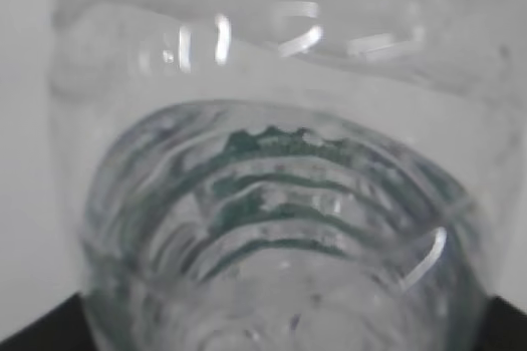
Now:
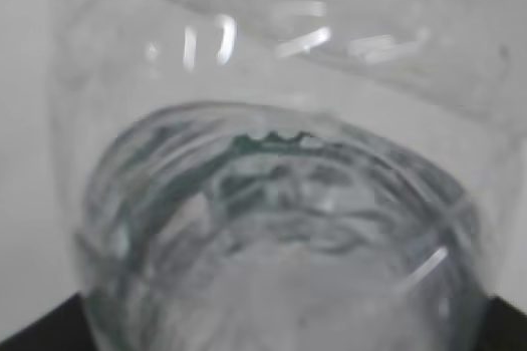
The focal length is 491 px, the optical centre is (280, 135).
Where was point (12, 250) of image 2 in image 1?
out of view
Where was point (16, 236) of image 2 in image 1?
out of view
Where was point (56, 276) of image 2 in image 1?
[14, 287]
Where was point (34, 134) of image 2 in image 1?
out of view
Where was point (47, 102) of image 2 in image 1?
out of view
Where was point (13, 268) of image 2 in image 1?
out of view
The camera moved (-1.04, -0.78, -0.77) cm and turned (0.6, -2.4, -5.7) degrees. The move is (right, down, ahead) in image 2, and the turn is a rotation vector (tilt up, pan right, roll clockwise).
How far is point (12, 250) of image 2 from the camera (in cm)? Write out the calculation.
Same point in image 1: out of view, so can't triangulate
Depth: about 24.7 cm
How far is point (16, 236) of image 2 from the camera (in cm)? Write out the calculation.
Same point in image 1: out of view, so can't triangulate
Depth: about 25.4 cm
